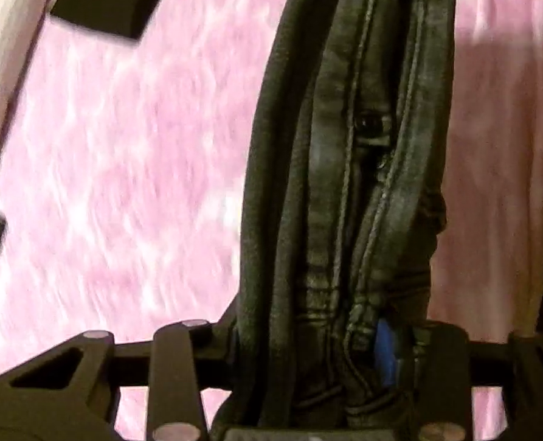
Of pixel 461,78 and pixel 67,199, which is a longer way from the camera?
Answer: Pixel 67,199
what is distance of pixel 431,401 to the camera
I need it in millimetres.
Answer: 69 millimetres
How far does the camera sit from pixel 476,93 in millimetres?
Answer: 397 millimetres
